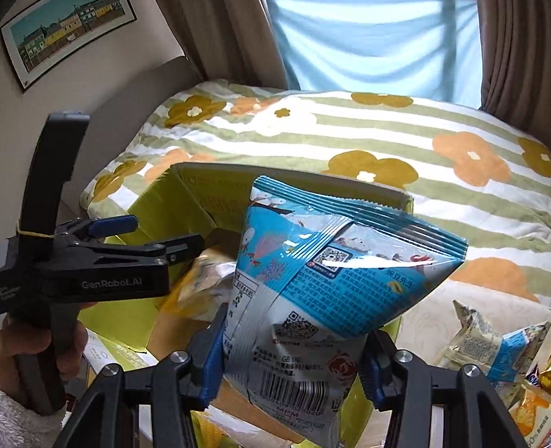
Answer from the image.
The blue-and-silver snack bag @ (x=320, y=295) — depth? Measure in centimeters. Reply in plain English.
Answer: Relative to the camera, the blue-and-silver snack bag @ (x=320, y=295) sits at a depth of 7.7 centimetres.
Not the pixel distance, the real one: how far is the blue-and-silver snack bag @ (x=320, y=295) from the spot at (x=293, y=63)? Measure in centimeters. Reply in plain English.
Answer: The estimated distance from the spot at (x=293, y=63) to the blue-and-silver snack bag @ (x=320, y=295) is 150.5 centimetres.
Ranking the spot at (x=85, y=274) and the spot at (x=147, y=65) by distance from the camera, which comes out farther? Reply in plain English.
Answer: Comparing how far the spot at (x=85, y=274) and the spot at (x=147, y=65) are from the camera, the farther is the spot at (x=147, y=65).
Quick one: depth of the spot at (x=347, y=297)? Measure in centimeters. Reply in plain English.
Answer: From the viewpoint of this photo, the spot at (x=347, y=297) is 7.4 centimetres away.
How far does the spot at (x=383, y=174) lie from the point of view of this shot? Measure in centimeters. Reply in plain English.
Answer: The spot at (x=383, y=174) sits 61.6 centimetres from the camera.
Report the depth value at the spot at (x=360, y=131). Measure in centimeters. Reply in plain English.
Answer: The spot at (x=360, y=131) sits 76.2 centimetres from the camera.
